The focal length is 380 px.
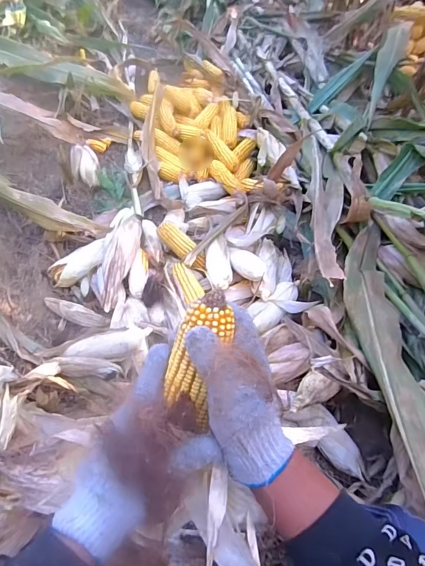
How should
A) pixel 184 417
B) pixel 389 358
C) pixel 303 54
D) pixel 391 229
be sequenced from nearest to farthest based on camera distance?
pixel 184 417
pixel 389 358
pixel 391 229
pixel 303 54

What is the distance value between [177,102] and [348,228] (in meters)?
0.833

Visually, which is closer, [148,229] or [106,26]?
[148,229]

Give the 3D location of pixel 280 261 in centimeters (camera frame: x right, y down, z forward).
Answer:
(18.6, -5.8, 105.5)

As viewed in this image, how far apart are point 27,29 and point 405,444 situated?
221.2 cm

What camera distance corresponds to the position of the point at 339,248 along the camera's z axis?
3.569 feet

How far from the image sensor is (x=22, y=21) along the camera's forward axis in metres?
1.569

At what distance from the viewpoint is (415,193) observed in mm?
994

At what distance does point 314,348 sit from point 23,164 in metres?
1.140

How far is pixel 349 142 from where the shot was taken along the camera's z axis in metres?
1.160

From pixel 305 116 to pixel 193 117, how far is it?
445 millimetres

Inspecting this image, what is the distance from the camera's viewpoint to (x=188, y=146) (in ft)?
4.480

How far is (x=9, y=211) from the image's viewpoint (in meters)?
1.137

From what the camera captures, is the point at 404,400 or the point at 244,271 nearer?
the point at 404,400

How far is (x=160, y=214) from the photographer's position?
4.119ft

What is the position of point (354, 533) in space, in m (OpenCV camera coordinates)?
(0.110, 0.195, 0.293)

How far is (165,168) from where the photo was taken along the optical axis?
1.345 m

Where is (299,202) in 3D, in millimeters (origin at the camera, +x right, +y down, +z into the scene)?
(268, -251, 1195)

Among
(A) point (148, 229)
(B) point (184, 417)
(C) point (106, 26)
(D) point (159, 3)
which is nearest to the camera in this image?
(B) point (184, 417)

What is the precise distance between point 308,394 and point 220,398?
0.533 m

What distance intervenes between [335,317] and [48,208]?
80.6 centimetres

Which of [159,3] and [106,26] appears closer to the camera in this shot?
[106,26]

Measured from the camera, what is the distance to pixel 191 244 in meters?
1.070
